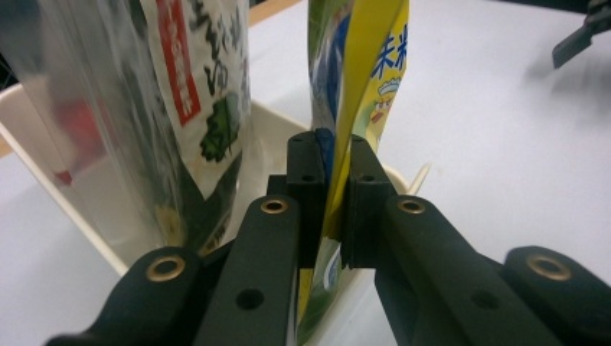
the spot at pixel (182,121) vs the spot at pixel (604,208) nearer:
the spot at pixel (182,121)
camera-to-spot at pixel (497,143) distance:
290 mm
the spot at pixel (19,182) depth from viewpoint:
271 mm
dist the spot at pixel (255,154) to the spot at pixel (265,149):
10 mm
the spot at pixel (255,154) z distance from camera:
264 mm
